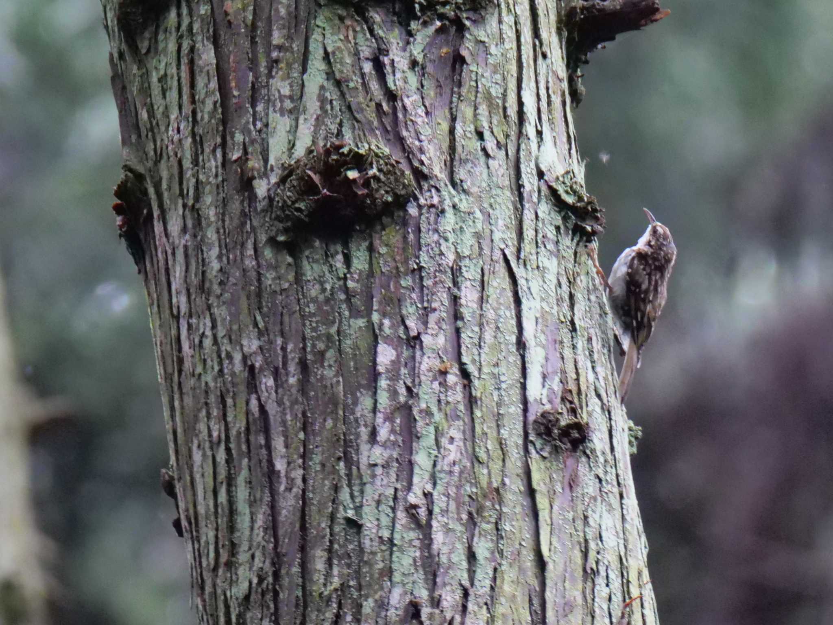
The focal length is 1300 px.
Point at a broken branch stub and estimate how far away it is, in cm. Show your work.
Position in the image: (339, 189)
Opposite edges: (272, 204), (407, 172)
Span in the image = √((407 - 272)² + (204 - 172)²) = 139 px
Physical span ≈ 8.8 cm
Depth = focal length · physical span / span in the image = 1300 · 8.8 / 139 = 82.3 cm
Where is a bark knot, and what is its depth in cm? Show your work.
Position in the image: (131, 210)
Opposite edges: (128, 163), (139, 272)
Span in the image = √((139 - 128)² + (272 - 163)²) = 110 px
Physical span ≈ 7.5 cm
Depth = focal length · physical span / span in the image = 1300 · 7.5 / 110 = 88.6 cm
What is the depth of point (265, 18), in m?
0.857
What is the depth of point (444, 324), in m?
0.826
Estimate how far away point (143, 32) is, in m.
0.881
